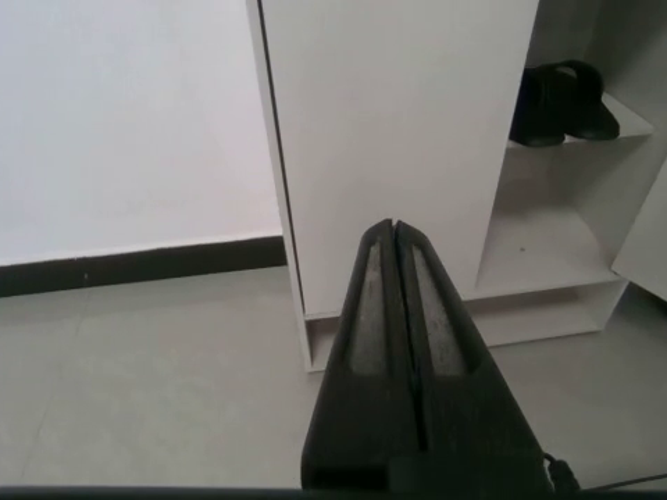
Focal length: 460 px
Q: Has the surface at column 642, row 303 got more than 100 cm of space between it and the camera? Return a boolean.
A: False
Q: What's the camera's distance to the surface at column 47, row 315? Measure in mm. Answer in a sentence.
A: The surface at column 47, row 315 is at a depth of 793 mm.
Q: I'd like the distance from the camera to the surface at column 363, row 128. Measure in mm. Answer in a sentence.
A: The surface at column 363, row 128 has a depth from the camera of 440 mm.
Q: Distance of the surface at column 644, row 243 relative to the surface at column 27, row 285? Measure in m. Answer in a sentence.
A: The segment joining the surface at column 27, row 285 and the surface at column 644, row 243 has a length of 0.962 m.
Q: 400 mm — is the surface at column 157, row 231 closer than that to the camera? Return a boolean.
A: False
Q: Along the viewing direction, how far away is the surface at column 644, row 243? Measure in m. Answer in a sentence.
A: Looking through the camera, the surface at column 644, row 243 is about 0.587 m away.
